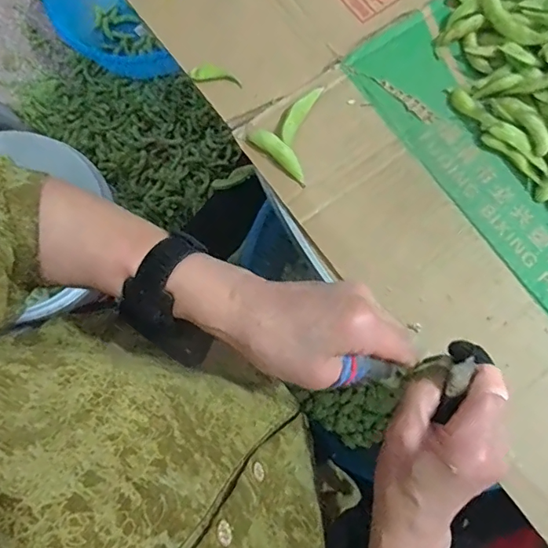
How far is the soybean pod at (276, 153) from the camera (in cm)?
39.8
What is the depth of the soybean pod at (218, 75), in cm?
41.5
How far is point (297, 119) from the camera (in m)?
0.404
